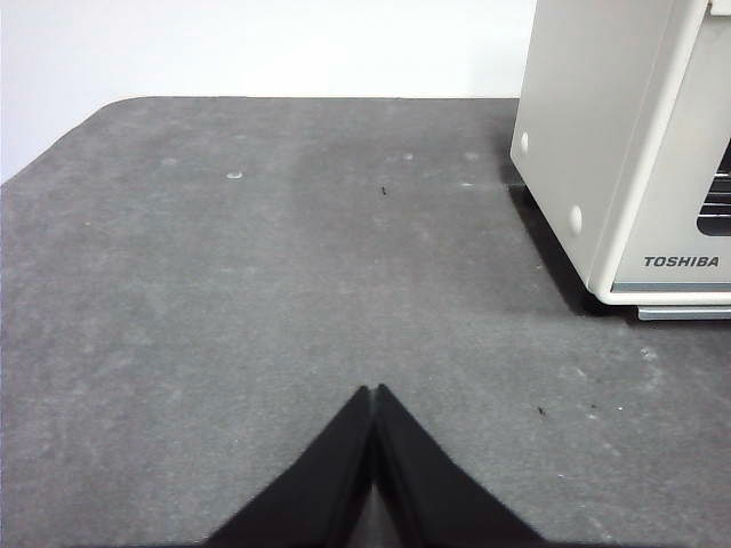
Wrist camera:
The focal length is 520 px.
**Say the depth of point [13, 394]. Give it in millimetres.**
Point [13, 394] sits about 273 mm away.

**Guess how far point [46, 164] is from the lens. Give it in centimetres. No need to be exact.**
The camera is 52 cm from point [46, 164].

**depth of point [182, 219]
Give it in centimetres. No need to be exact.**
That's 43 cm.

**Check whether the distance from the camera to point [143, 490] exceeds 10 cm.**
yep

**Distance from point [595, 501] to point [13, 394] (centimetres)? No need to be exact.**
My estimate is 29 cm.

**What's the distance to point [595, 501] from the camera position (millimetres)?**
226 mm, roughly.

